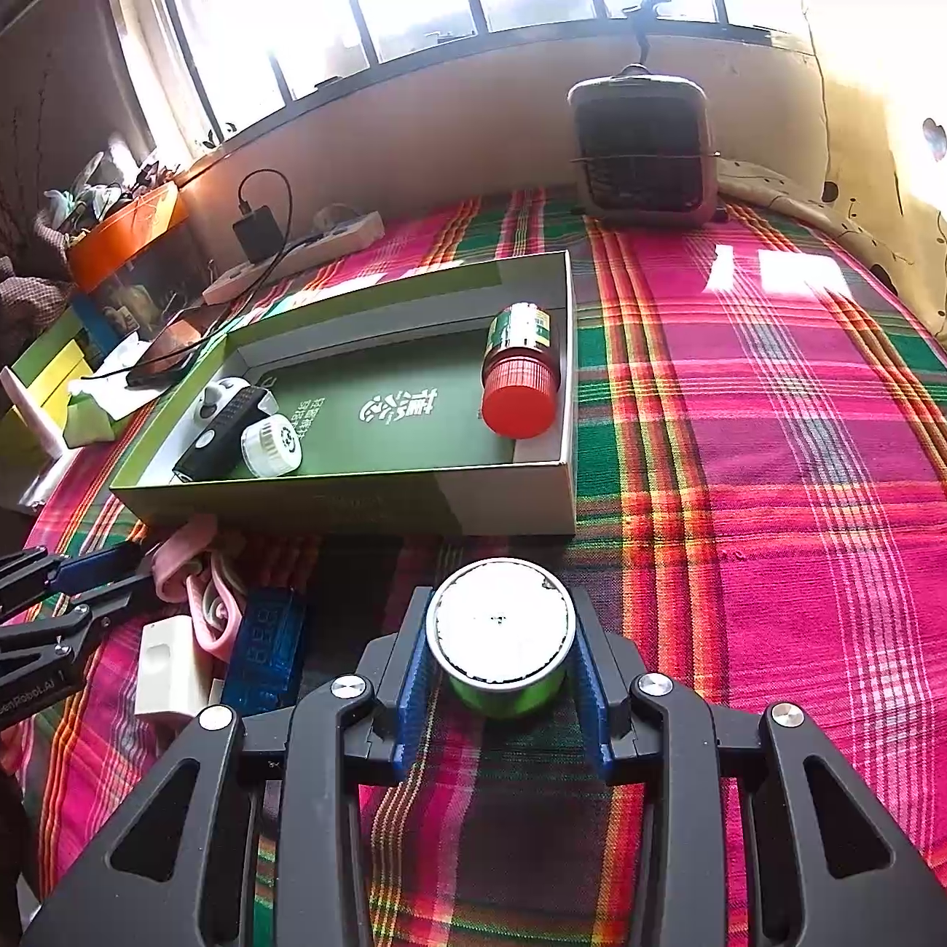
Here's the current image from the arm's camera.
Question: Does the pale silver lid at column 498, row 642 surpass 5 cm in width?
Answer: No.

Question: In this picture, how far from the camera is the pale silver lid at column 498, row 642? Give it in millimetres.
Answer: 95 mm.

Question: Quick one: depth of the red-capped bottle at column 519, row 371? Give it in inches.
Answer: 6.2 in.

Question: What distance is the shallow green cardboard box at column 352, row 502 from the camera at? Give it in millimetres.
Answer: 147 mm.

